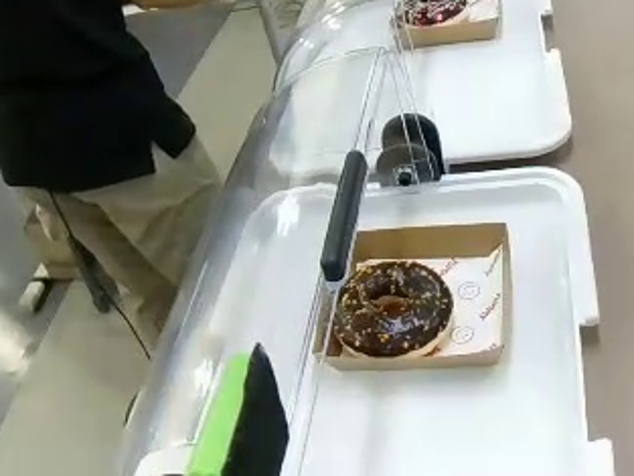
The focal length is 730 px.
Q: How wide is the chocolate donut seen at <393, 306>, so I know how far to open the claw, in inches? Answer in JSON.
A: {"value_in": 3.5}
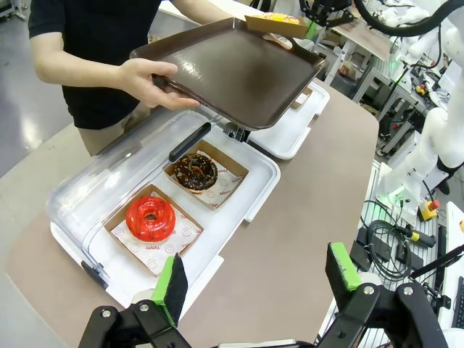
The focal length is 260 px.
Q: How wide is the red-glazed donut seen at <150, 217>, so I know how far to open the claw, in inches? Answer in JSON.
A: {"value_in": 3.7}
